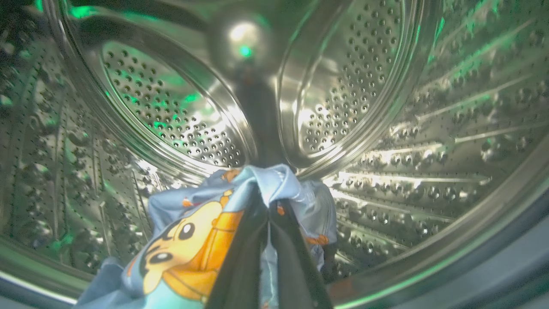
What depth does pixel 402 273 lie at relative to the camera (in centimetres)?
11.8

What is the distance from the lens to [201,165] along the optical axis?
15.46 inches

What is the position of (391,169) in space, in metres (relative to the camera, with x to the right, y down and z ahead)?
(0.157, 0.005, 0.285)

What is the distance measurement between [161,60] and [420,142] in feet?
1.282

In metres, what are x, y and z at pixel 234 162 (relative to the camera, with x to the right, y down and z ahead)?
(-0.079, -0.005, 0.398)

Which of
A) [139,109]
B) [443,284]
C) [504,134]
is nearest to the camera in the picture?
[443,284]

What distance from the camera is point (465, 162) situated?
0.209 meters

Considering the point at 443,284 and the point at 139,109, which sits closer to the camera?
the point at 443,284

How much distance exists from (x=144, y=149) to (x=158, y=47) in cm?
16.5

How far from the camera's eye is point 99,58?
294 mm

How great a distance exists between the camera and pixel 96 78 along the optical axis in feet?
0.992

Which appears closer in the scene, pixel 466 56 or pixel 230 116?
pixel 466 56

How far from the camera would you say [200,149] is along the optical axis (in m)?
0.385

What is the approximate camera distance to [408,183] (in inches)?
10.16

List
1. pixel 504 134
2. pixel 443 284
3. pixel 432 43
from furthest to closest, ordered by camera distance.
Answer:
pixel 432 43, pixel 504 134, pixel 443 284

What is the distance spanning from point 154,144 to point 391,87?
39.1 centimetres

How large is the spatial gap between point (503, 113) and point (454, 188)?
0.274ft

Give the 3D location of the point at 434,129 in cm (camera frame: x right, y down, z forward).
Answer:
(19.1, -4.4, 24.9)

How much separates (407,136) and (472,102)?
7.6cm

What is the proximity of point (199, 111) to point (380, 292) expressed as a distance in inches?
13.82

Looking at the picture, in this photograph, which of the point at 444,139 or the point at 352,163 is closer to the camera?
the point at 444,139

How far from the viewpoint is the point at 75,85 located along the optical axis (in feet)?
0.932

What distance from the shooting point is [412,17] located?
0.252m
